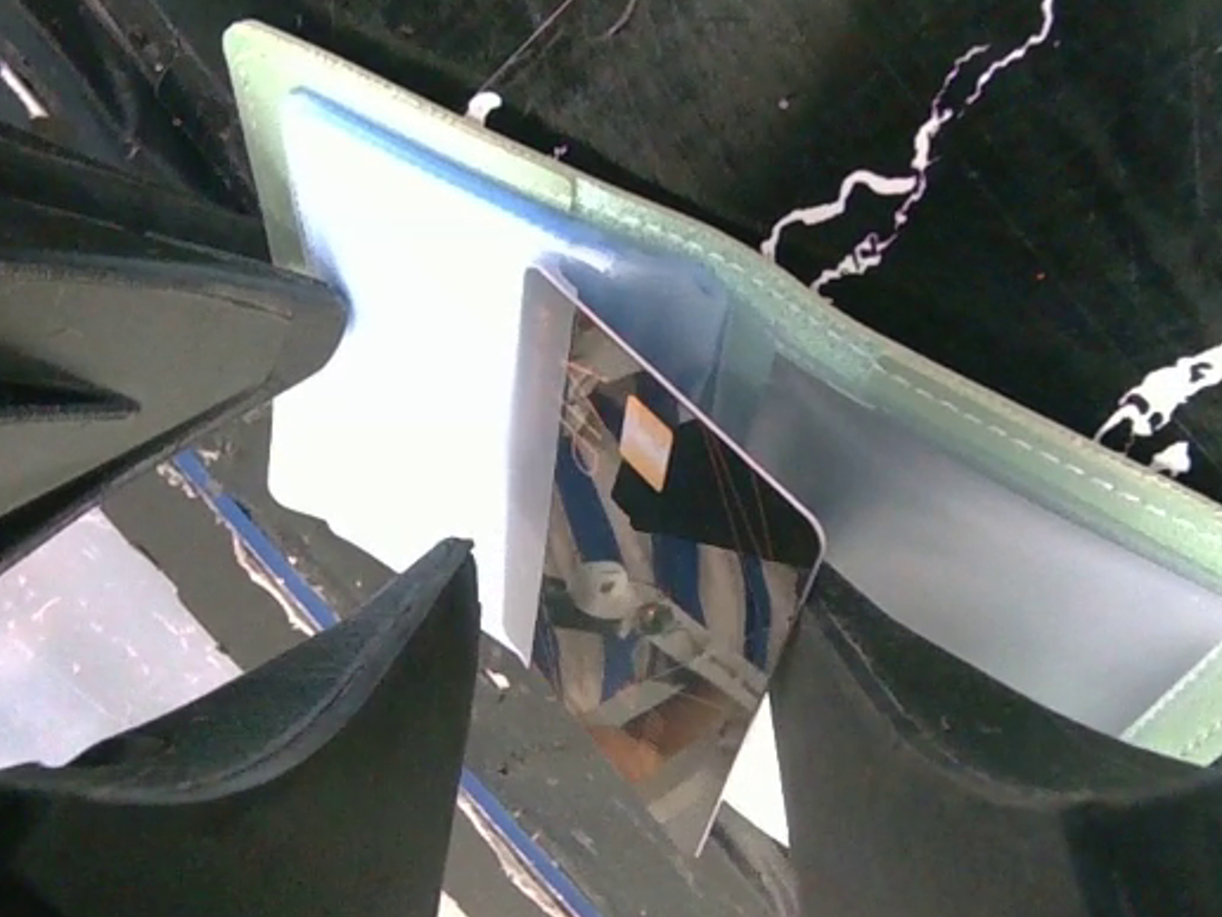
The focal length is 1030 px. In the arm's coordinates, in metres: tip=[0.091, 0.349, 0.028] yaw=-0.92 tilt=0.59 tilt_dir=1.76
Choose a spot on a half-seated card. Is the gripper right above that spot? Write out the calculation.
Half-seated card: pixel (669, 522)
Spot straight below the gripper: (618, 554)
Gap right in the image ≈ 0.011 m
Gap up in the image ≈ 0.014 m
Image right, in the arm's axes = (cos(yaw), sin(yaw)) = (cos(-0.92), sin(-0.92)) = (0.606, -0.796)
Image up, in the arm's axes = (-sin(yaw), cos(yaw)) = (0.796, 0.606)
Move = gap right × image right + gap up × image up = 0.011 × (0.606, -0.796) + 0.014 × (0.796, 0.606) = (0.018, 0.000) m
Target = tip + move = (0.091, 0.349) + (0.018, 0.000) = (0.109, 0.349) m
Distance to move = √(0.018² + 0.000²) = 0.018 m
Lined up (within 0.02 m)? 0.018 < 0.02, so yes
